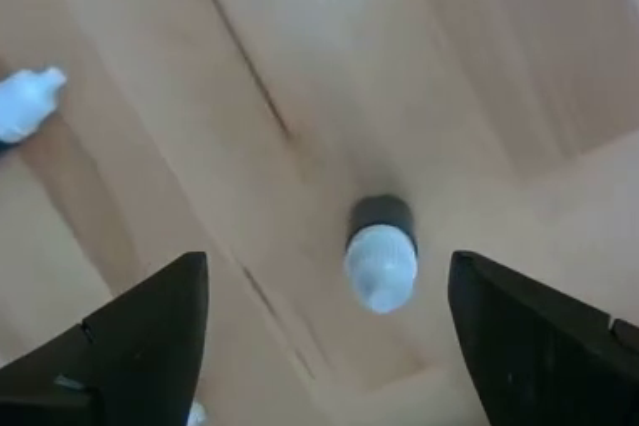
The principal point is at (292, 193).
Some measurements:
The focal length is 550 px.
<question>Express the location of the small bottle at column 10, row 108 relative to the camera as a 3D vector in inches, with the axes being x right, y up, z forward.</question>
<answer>(-3.2, 0.9, 6.2)</answer>
